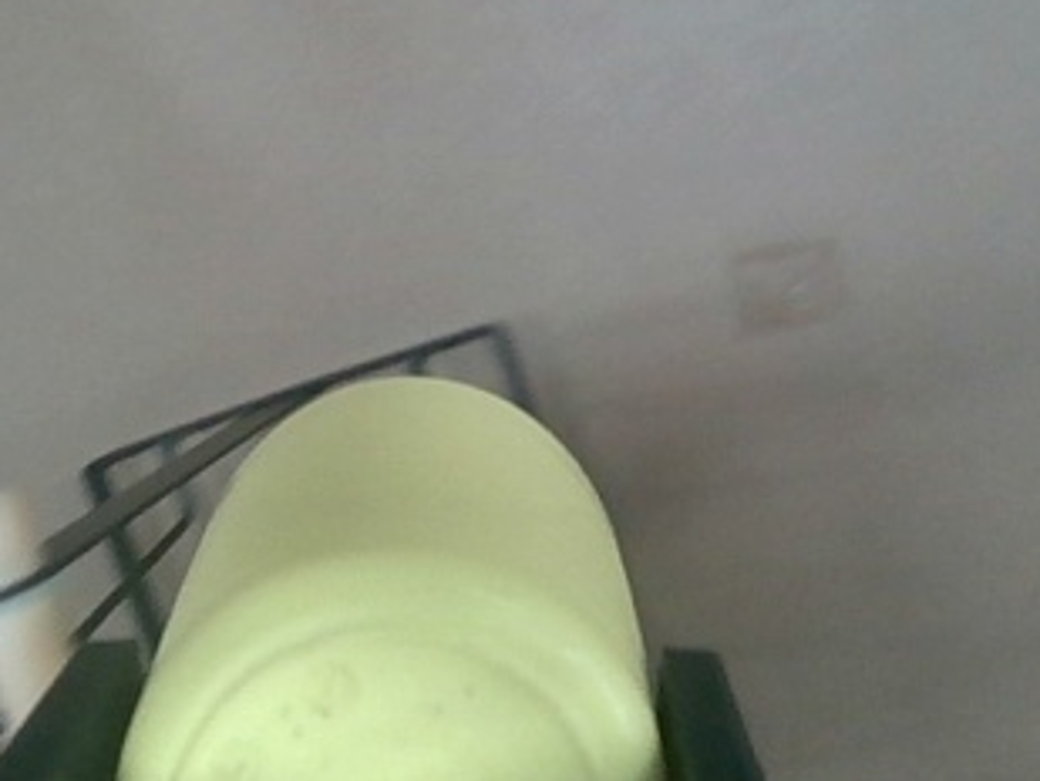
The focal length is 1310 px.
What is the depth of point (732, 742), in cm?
13.1
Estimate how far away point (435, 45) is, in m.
0.368
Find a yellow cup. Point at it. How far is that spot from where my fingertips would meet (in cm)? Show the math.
Where the fingertips would meet: at (407, 708), depth ~ 16.4 cm
Yellow cup: at (392, 775), depth ~ 12.6 cm
Forward = object depth - fingertip depth = 12.6 - 16.4 = -3.8 cm
Right of the fingertips ~ 0.1 cm
Down from the fingertips ~ -0.7 cm
Distance = sqrt(forward**2 + right**2 + down**2) = sqrt((-3.8)**2 + 0.1**2 + (-0.7)**2) = 3.9 cm
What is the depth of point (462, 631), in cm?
12.5
